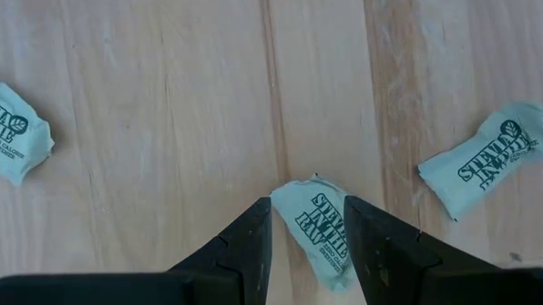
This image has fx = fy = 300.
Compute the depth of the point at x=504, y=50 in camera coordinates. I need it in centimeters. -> 12.7 cm
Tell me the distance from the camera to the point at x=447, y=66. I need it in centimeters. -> 12.8 cm
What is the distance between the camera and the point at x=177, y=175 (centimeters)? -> 13.7 cm
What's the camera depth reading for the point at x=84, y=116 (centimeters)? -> 13.8 cm
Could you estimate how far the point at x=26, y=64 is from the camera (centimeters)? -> 13.8 cm
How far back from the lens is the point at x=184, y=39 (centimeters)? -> 13.4 cm
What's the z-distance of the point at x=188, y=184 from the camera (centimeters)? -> 13.6 cm
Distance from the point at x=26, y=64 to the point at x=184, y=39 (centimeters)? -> 7.5 cm
